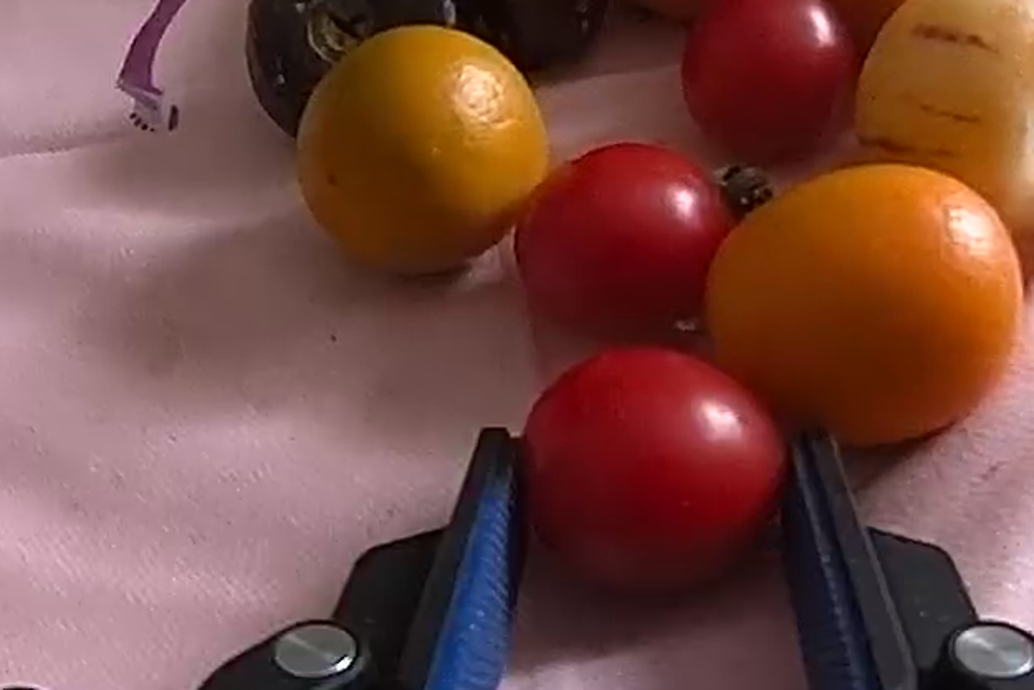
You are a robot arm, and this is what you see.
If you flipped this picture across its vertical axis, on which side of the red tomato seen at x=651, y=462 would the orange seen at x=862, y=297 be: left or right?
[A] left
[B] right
[A] left
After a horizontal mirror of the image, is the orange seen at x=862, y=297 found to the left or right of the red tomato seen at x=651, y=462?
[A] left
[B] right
[A] left
